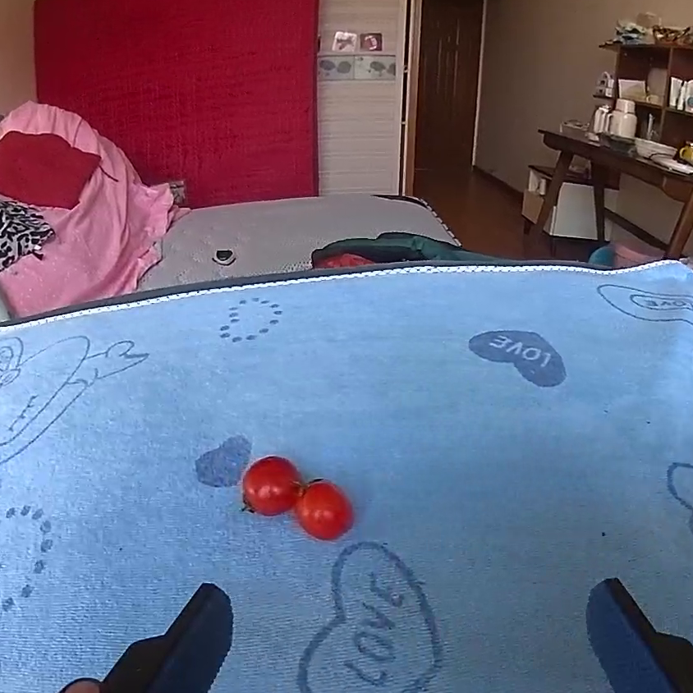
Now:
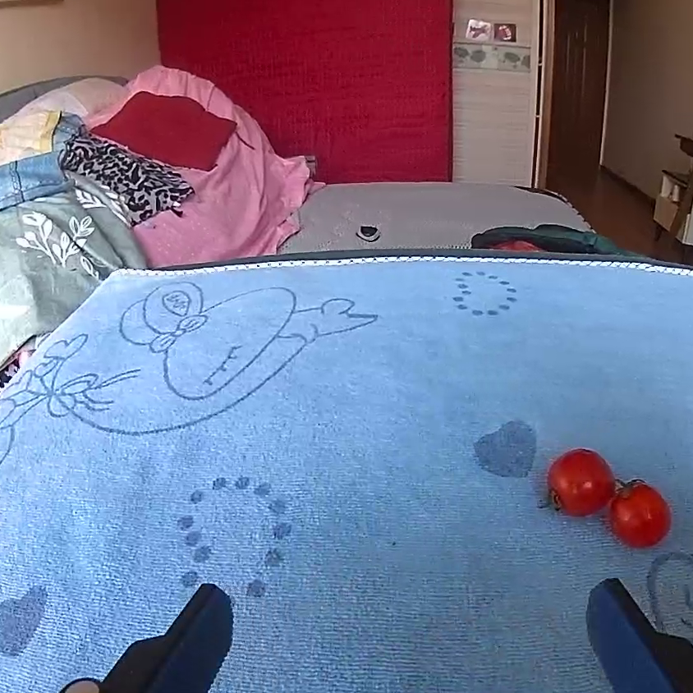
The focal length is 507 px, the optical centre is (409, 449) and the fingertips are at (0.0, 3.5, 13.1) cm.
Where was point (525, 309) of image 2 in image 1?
[285, 329]
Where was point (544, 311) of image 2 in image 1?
[305, 328]
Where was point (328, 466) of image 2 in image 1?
[81, 491]
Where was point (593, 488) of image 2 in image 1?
[274, 490]
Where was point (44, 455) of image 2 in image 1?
out of view
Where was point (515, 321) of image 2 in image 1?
[270, 342]
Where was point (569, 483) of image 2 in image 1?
[255, 488]
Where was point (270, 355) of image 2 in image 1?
[57, 401]
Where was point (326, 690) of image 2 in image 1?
[64, 665]
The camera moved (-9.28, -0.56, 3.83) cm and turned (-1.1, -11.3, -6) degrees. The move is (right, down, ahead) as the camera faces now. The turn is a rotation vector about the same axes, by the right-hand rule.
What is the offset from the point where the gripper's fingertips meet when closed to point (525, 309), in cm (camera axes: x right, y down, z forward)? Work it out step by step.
Match in image 1: (285, 329)
Lens distortion: too large to triangulate
Depth by eye ≈ 33.9 cm
Right of the camera ≈ 8.1 cm
Down from the camera ≈ -9.8 cm
Offset = (right, down, depth) - fingertips = (8.1, -9.8, 33.9) - (0.0, 3.5, 13.1) = (8.1, -13.3, 20.8) cm
Would closing now pinch that exact spot? no
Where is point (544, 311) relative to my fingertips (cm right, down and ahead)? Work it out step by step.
Match in image 1: (305, 328)
Lens distortion: too large to triangulate
Depth by eye ≈ 33.9 cm
Right of the camera ≈ 9.5 cm
Down from the camera ≈ -9.7 cm
Offset = (right, down, depth) - fingertips = (9.5, -9.7, 33.9) - (0.0, 3.5, 13.1) = (9.5, -13.2, 20.8) cm
Would closing now pinch that exact spot? no
